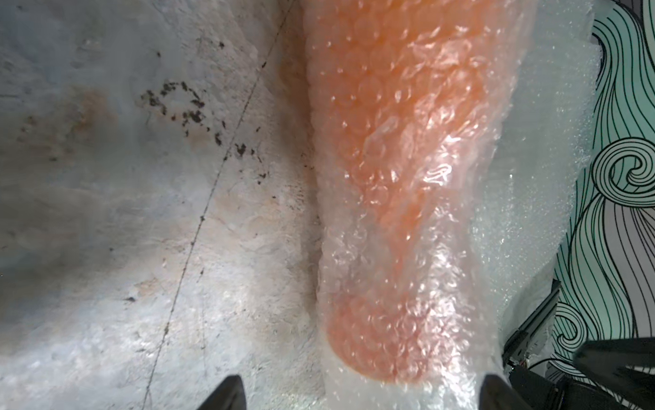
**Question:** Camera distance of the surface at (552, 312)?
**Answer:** 60.9 cm

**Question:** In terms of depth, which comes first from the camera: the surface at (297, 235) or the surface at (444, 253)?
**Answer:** the surface at (444, 253)

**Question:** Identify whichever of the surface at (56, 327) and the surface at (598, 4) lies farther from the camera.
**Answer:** the surface at (598, 4)

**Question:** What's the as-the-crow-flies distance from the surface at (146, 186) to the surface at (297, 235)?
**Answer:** 7.3 cm

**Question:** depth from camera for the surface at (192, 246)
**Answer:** 14.2 cm

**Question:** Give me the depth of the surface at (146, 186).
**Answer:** 12.8 cm

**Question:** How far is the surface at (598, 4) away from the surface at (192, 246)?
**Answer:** 74.5 cm

